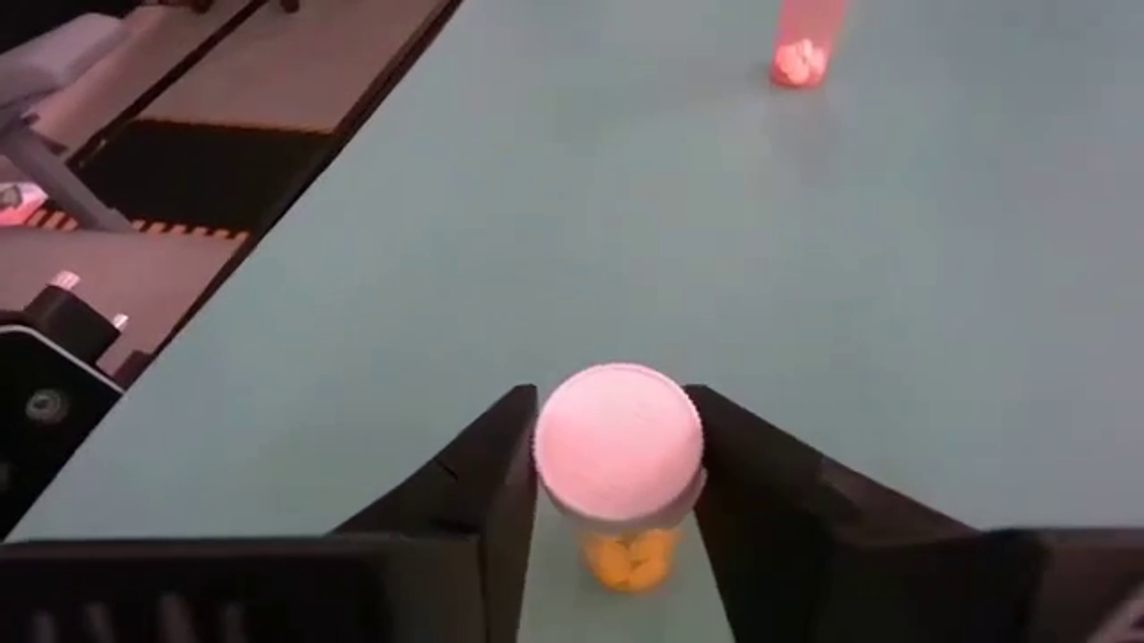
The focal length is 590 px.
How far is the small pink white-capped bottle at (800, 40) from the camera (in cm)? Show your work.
Physical size ≈ 2.4 cm
Edge pixels: (777, 37), (833, 46)
Size in the image = √((833 − 777)² + (46 − 37)²) = 57 px
Depth = focal length × physical size / size in the image = 590 × 2.4 / 57 = 24.8 cm
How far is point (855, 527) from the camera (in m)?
0.060
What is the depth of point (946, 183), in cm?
20.3
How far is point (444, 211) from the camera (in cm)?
21.3
